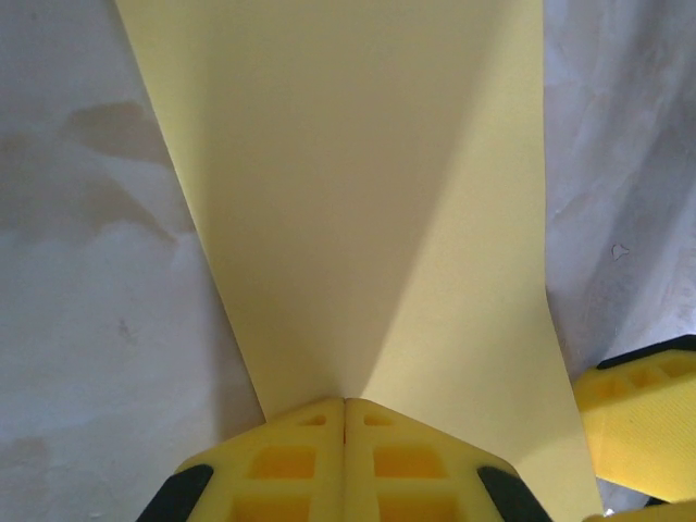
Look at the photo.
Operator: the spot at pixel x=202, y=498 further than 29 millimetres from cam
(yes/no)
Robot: Yes
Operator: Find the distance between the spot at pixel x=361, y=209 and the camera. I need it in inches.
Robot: 3.3 inches
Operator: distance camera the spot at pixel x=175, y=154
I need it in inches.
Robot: 2.4 inches
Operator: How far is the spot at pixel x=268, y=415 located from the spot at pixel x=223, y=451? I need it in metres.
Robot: 0.015 metres
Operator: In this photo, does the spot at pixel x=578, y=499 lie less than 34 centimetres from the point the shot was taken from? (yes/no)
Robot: Yes
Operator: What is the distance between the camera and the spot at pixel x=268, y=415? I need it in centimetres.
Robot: 8.3 centimetres
